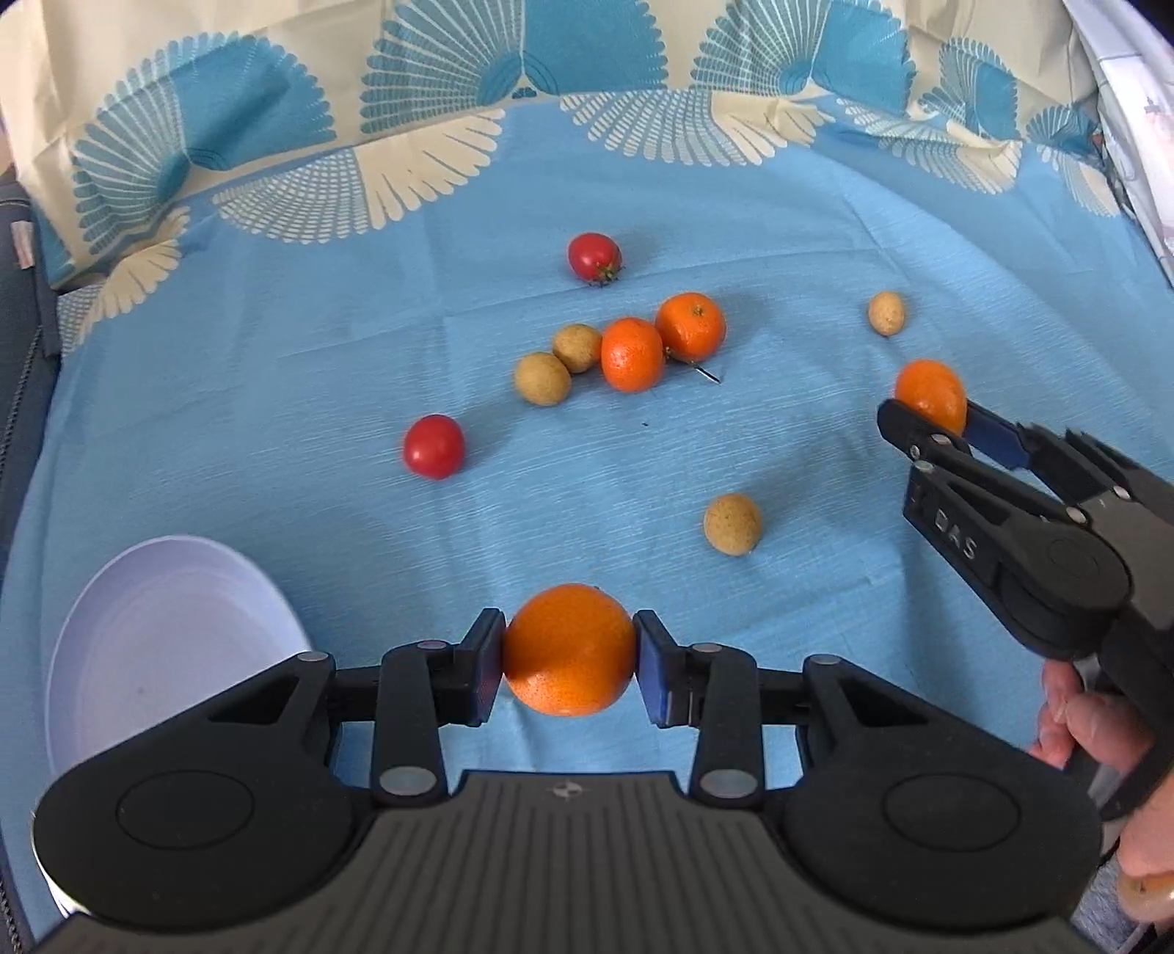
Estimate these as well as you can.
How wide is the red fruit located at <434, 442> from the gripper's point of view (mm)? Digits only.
30
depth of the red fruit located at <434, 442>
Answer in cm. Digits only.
24.8
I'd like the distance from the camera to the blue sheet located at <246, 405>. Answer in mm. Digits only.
281
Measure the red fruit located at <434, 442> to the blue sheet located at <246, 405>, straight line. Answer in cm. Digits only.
13.6
